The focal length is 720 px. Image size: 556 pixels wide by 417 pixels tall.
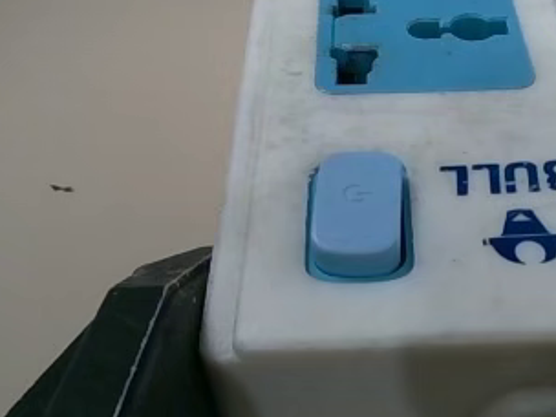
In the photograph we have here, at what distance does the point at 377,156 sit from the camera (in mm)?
84

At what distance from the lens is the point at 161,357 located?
0.070 meters

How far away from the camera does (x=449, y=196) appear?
84 millimetres

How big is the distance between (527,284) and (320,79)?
0.141 feet

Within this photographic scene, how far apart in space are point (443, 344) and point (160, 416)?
0.093 ft

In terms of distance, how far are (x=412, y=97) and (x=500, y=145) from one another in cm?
1.4

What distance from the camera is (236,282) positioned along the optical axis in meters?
0.080

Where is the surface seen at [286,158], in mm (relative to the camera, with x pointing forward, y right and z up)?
(92, 1, 6)

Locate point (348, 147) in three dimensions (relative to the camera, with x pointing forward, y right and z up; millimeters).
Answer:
(92, 9, 8)

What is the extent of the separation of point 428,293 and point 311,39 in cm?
4.9

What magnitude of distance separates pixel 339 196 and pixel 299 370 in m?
0.020

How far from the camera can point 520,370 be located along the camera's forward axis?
0.074 m

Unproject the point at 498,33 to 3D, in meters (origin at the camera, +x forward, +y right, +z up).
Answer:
(0.109, 0.034, 0.027)

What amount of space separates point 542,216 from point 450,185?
1.2 centimetres

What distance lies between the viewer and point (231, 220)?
8.6cm

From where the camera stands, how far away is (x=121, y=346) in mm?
70

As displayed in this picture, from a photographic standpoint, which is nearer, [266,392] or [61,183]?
[266,392]

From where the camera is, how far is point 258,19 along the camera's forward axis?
0.383 feet

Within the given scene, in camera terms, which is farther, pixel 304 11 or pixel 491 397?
pixel 304 11

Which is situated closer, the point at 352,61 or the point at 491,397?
the point at 491,397

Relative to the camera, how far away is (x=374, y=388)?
0.077 metres
